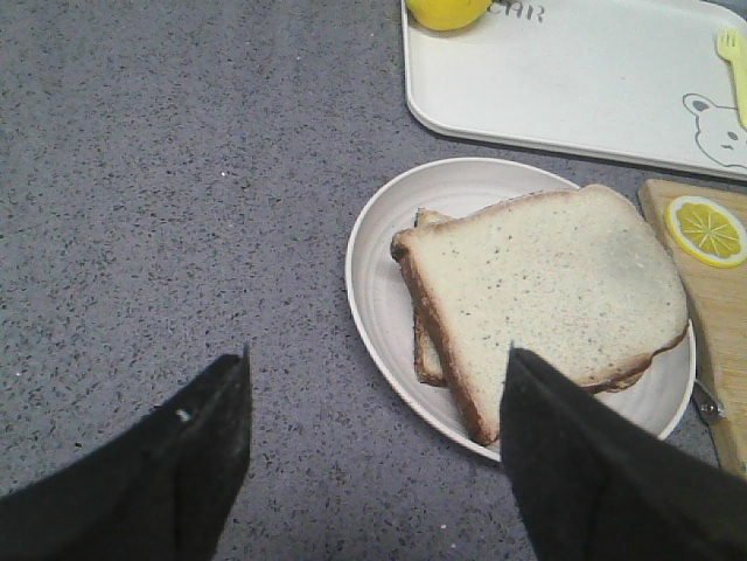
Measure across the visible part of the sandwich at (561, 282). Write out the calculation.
Actual size ≈ 14.4 cm
Edge pixels: (416, 345), (655, 243)
Apparent size = sqrt((655 - 416)^2 + (345 - 243)^2) = 260 px
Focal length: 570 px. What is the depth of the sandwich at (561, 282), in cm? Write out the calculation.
Distance from the camera = focal length * actual size / apparent size = 570 * 14.4 / 260 = 31.6 cm
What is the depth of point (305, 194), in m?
0.357
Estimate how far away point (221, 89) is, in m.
0.396
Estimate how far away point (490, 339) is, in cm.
27.7
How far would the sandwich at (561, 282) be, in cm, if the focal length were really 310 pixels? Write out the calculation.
Distance from the camera = focal length * actual size / apparent size = 310 * 14.4 / 260 = 17.2 cm
